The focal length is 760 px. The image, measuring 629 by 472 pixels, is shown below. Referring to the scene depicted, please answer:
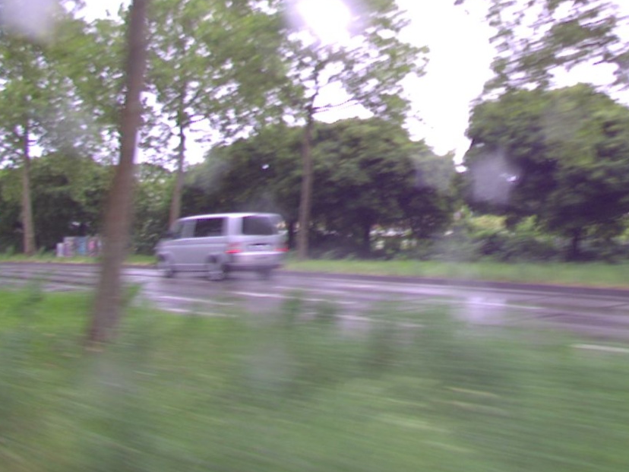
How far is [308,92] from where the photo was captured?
28.7 meters

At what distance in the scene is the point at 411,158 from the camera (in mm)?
33358

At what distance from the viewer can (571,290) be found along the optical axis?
16.1m

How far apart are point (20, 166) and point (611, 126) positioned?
132 feet

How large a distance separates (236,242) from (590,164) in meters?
11.6

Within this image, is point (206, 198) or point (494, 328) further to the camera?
point (206, 198)

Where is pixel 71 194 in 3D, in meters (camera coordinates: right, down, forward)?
(-14.27, -2.52, 49.63)

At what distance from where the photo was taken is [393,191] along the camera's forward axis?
38.9 m

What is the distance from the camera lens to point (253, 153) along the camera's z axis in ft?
130

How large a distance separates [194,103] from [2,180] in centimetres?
2718

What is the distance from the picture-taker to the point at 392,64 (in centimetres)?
2435

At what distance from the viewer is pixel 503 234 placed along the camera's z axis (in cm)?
3455

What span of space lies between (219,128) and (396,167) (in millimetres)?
10254

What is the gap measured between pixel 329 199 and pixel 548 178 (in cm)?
1105

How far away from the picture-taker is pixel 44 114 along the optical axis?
41.8 meters

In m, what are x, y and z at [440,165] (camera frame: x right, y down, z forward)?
(5.81, -3.17, 34.76)

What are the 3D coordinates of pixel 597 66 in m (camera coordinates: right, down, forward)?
(7.21, -4.23, 18.45)

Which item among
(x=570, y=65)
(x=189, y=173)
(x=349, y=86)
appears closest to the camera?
(x=570, y=65)

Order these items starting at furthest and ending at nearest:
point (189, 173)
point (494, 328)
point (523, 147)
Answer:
point (189, 173)
point (494, 328)
point (523, 147)

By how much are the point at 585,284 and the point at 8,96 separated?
3160 centimetres

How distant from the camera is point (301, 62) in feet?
99.0

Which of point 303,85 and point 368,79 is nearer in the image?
point 368,79

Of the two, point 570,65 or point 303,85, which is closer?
point 570,65
